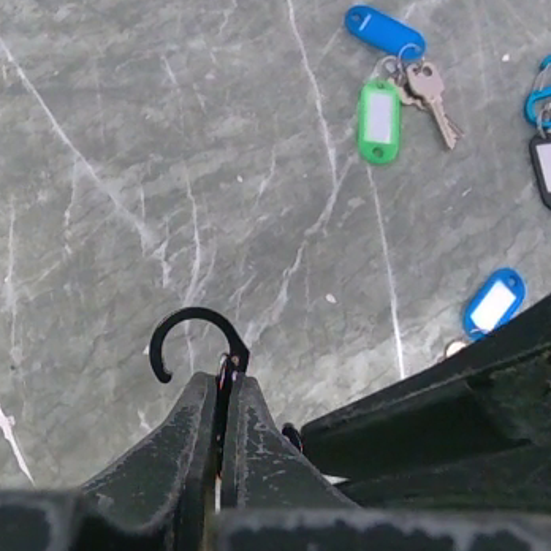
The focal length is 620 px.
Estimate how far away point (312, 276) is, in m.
0.31
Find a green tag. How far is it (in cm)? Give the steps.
Location: (377, 102)
Opposite edges: (358, 121), (398, 121)
Span in pixels = 398 - 358 = 40 px
Physical span: about 2.2 cm
Depth = focal length * physical span / span in pixels = 620 * 2.2 / 40 = 34.1 cm
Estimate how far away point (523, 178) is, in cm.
35.3
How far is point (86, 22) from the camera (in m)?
0.31
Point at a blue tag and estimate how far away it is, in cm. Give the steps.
Location: (371, 26)
Opposite edges: (347, 14), (424, 53)
Span in pixels = sqrt((424 - 347)^2 + (53 - 14)^2) = 86 px
Physical span: about 4.8 cm
Depth = focal length * physical span / span in pixels = 620 * 4.8 / 86 = 34.6 cm
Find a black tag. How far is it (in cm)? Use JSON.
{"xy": [550, 162], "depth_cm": 35.5}
